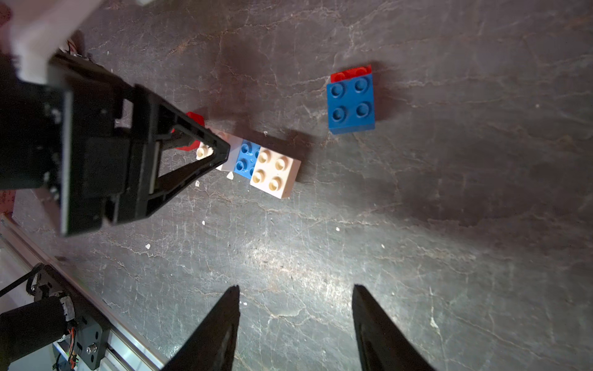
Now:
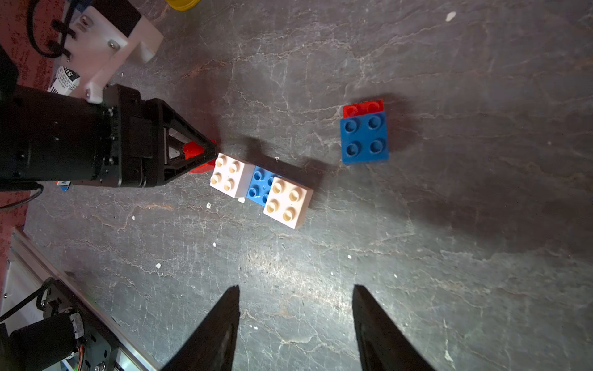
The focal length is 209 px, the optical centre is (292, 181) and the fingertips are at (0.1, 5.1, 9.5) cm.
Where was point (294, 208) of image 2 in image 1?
[280, 177]
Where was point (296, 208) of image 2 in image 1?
[282, 177]
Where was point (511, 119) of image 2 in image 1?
[500, 83]
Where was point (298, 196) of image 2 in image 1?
[284, 165]
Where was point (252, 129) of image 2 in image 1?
[240, 103]
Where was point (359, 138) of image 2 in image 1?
[345, 103]
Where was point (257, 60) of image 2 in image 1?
[245, 32]
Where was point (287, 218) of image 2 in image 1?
[273, 187]
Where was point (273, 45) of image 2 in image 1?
[261, 16]
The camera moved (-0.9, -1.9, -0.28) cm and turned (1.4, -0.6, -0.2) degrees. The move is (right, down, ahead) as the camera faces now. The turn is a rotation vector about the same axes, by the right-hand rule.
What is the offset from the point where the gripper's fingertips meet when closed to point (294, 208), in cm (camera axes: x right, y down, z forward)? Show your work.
In image 1: (280, 177)
Lens distortion: small, but non-square pixels can throw off triangulation
Depth: about 16.9 cm
Right of the camera: about 0.1 cm
Down from the camera: about 2.0 cm
From the fingertips = (right, down, depth) - fingertips = (0.1, 2.0, 16.9) - (0.1, 5.1, 9.5) = (0.0, -3.1, 7.4) cm
Is that point where the fingertips would close? no
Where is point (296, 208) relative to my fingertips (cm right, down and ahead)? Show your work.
In image 1: (282, 177)
Lens distortion: small, but non-square pixels can throw off triangulation
Depth: about 16.8 cm
Right of the camera: about 0.3 cm
Down from the camera: about 2.0 cm
From the fingertips = (right, down, depth) - fingertips = (0.3, 2.0, 16.8) - (0.1, 5.1, 9.5) = (0.2, -3.1, 7.3) cm
Is that point where the fingertips would close? no
